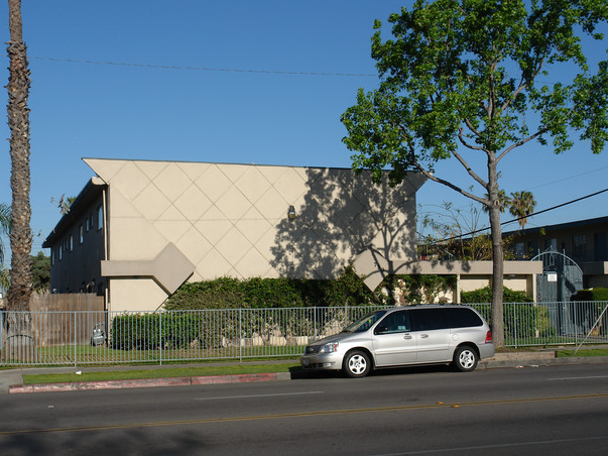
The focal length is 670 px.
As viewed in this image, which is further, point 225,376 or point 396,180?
point 396,180

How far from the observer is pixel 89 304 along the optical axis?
2592cm

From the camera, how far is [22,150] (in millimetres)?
21387

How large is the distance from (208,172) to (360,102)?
7.08 metres

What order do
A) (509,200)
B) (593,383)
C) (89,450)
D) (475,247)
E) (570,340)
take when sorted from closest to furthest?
1. (89,450)
2. (593,383)
3. (570,340)
4. (475,247)
5. (509,200)

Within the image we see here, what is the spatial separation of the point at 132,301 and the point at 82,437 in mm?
16326

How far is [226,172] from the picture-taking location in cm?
2679

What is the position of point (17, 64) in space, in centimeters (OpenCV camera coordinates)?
(-919, -526, 2131)

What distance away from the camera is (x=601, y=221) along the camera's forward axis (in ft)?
131

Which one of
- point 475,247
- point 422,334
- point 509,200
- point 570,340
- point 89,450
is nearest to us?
point 89,450

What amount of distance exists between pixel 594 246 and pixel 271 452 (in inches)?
1529

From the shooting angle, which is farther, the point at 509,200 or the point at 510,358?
the point at 509,200

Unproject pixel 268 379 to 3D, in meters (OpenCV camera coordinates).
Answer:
(-0.93, 4.01, 17.60)

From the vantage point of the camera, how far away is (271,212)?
2733 cm

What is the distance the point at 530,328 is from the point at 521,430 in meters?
16.0

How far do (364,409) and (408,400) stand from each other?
1339 mm

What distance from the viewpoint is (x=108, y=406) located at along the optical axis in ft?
40.3

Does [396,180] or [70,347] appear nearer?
[70,347]

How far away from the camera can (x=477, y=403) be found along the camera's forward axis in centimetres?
1164

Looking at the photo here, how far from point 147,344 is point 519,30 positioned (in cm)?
1538

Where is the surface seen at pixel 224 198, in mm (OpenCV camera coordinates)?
(-3194, -1192, 26691)

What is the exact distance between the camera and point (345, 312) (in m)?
23.3

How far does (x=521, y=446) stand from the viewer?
26.9ft
